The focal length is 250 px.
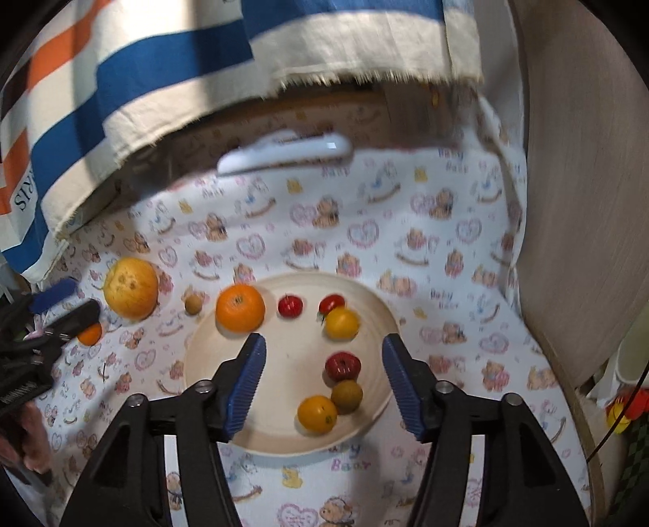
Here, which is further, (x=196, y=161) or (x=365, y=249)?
(x=196, y=161)

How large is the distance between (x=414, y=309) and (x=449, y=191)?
0.141 metres

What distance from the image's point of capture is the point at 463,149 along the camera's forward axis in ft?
0.712

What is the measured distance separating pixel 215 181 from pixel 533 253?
1.189 feet

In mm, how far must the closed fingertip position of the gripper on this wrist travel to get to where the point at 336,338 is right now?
99

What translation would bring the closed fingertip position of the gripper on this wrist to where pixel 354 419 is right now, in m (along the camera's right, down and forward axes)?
(0.020, 0.068, 0.025)

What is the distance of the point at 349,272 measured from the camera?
0.297 metres

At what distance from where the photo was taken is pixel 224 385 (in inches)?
2.85

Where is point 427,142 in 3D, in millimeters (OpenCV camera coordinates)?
(110, -141, 224)

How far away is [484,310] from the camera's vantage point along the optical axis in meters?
0.258

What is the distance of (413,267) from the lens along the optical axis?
282mm

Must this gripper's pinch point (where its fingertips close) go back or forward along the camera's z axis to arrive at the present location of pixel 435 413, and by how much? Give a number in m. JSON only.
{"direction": "back", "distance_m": 0.069}

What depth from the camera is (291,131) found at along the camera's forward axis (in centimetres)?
30.1

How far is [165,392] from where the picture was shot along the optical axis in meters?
0.194

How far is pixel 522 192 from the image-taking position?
19.5 centimetres

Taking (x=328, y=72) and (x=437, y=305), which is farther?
(x=437, y=305)

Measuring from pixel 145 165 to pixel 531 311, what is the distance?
0.512m

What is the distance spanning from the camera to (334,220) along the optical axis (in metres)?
0.266

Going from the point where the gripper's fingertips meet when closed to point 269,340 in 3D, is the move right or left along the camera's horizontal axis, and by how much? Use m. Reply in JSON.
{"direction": "left", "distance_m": 0.055}

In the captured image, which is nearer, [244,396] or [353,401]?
[244,396]

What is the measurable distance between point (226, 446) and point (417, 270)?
270mm

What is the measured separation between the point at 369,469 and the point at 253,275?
251mm

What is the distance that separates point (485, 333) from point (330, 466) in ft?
0.677

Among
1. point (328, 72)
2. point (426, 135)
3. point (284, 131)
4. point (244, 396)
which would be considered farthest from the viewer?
point (284, 131)

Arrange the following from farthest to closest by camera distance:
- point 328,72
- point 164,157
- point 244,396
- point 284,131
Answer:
point 284,131 > point 164,157 > point 328,72 > point 244,396

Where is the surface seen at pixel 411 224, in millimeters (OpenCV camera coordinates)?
(98, -55, 264)

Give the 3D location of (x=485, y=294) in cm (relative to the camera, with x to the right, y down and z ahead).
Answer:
(21.0, 2.8, 27.6)
